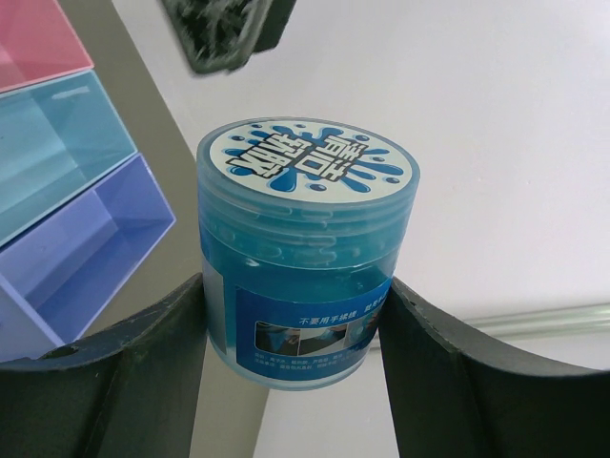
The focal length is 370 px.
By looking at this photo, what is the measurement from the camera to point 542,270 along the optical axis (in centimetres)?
58.1

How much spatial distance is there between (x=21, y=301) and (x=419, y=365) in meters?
0.225

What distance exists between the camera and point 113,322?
36.0cm

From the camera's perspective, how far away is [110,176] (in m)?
0.297

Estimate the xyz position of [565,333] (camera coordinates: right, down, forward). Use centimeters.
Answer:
(42.7, 16.6, 60.5)

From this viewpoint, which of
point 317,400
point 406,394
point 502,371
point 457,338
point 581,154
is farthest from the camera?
point 317,400

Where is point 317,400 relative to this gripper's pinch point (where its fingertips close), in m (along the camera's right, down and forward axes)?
(0.026, 0.271, 0.496)

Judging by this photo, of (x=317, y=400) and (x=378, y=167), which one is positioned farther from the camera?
(x=317, y=400)

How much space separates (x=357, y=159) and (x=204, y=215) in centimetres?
4.6

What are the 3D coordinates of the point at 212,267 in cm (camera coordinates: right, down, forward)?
(-2.6, 1.0, 10.5)

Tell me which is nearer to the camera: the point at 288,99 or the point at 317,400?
the point at 288,99

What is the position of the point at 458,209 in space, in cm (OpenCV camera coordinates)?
(22.5, -3.3, 54.4)

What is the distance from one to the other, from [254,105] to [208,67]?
1.444 ft

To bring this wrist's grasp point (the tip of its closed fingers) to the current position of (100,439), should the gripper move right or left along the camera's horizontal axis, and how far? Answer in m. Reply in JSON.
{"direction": "left", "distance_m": 0.032}

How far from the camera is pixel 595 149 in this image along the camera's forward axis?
0.467 meters

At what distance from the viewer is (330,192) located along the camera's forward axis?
0.090 m

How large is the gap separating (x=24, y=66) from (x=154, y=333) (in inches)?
13.50

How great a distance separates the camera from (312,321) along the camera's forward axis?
0.100m

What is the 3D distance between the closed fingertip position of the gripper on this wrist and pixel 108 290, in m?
0.200

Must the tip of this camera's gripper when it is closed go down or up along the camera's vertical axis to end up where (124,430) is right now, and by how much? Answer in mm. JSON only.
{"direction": "down", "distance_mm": 18}

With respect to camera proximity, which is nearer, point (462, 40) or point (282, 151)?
point (282, 151)

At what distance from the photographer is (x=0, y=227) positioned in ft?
0.905

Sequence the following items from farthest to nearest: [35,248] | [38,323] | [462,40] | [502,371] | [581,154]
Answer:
[581,154] > [462,40] > [35,248] > [38,323] > [502,371]

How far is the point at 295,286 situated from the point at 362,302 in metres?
0.022

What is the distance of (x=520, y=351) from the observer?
77 millimetres

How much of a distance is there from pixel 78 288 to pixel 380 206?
0.297 metres

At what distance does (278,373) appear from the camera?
0.370ft
